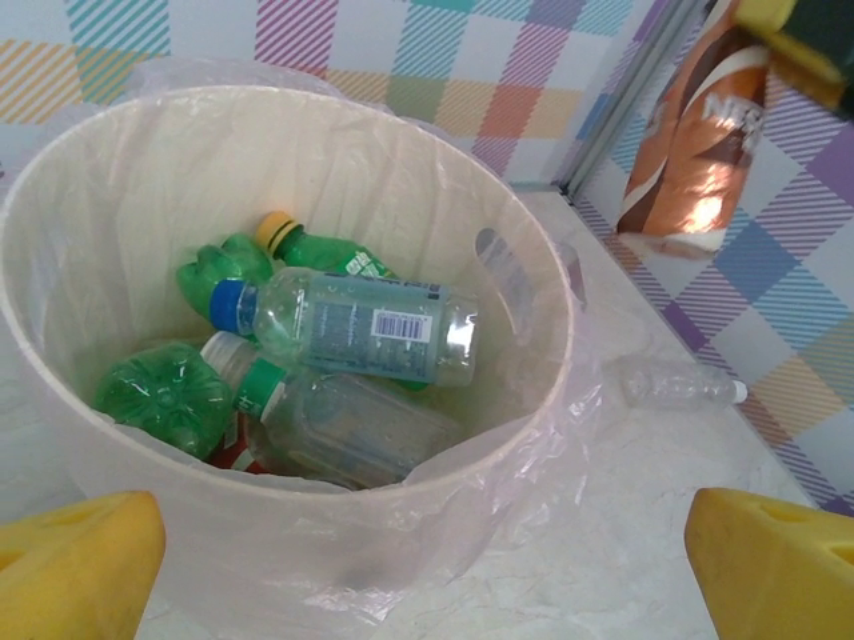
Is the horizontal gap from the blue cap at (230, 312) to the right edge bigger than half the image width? Yes.
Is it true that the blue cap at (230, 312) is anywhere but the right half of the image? Yes.
